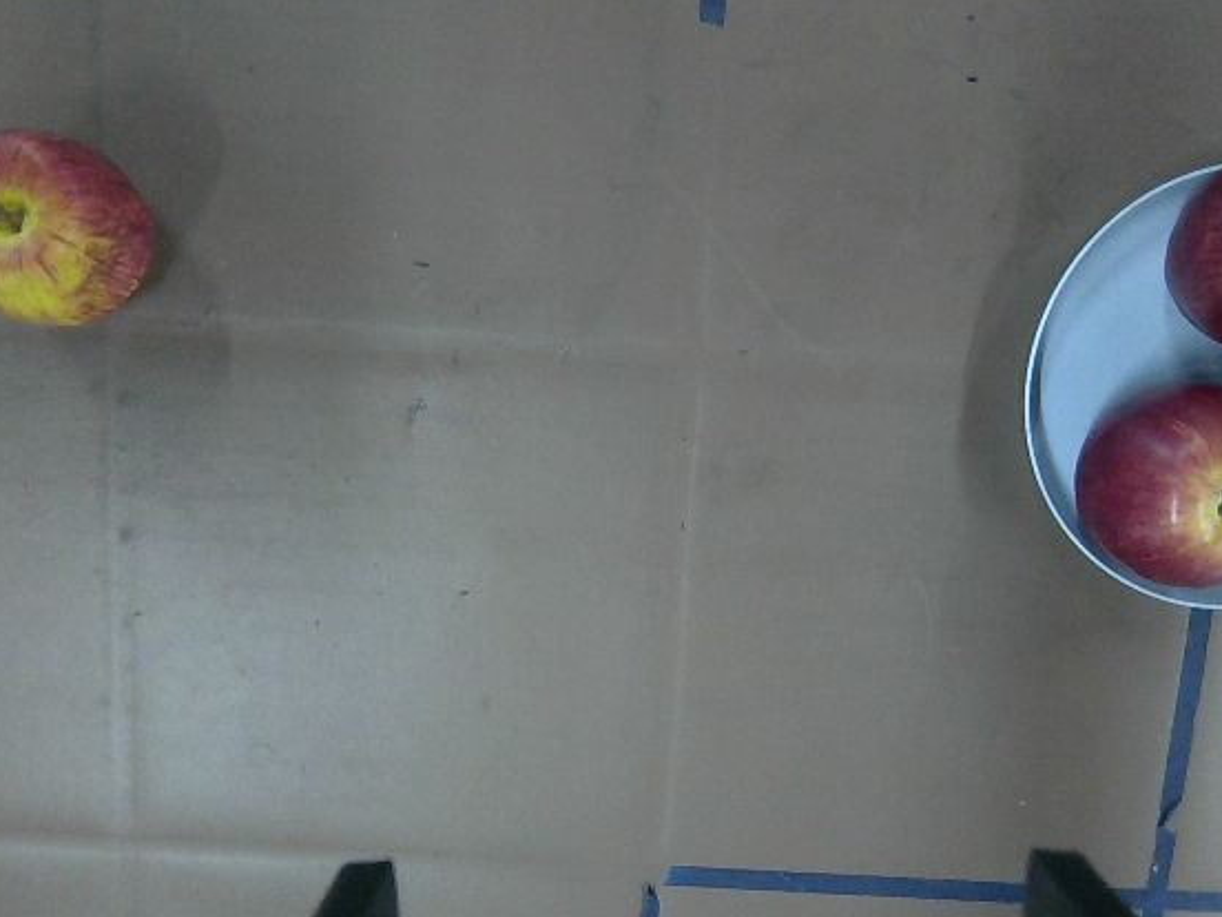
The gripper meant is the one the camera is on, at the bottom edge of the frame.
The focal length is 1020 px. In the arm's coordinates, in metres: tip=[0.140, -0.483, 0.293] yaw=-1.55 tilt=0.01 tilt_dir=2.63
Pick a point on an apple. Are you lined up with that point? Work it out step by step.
Apple: at (45, 231)
Spot straight below the gripper: (661, 575)
Error right in the image ≈ -0.220 m
Error up in the image ≈ 0.140 m
Image right, in the arm's axes = (cos(yaw), sin(yaw)) = (cos(-1.55), sin(-1.55)) = (0.021, -1.000)
Image up, in the arm's axes = (-sin(yaw), cos(yaw)) = (1.000, 0.021)
Move = error right · image right + error up · image up = -0.220 · (0.021, -1.000) + 0.140 · (1.000, 0.021) = (0.135, 0.223) m
New position = tip + move = (0.140, -0.483) + (0.135, 0.223) = (0.275, -0.260) m
Distance to move = √(0.135² + 0.223²) = 0.261 m
Lined up (within 0.02 m)? 0.261 ≥ 0.02, so no
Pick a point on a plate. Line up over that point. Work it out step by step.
Plate: at (1114, 337)
Spot straight below the gripper: (661, 575)
Error right in the image ≈ 0.193 m
Error up in the image ≈ 0.100 m
Image right, in the arm's axes = (cos(yaw), sin(yaw)) = (cos(-1.55), sin(-1.55)) = (0.021, -1.000)
Image up, in the arm's axes = (-sin(yaw), cos(yaw)) = (1.000, 0.021)
Move = error right · image right + error up · image up = 0.193 · (0.021, -1.000) + 0.100 · (1.000, 0.021) = (0.104, -0.191) m
New position = tip + move = (0.140, -0.483) + (0.104, -0.191) = (0.244, -0.674) m
Distance to move = √(0.104² + (-0.191)²) = 0.217 m
Already lined up (within 0.02 m)? 0.217 ≥ 0.02, so no
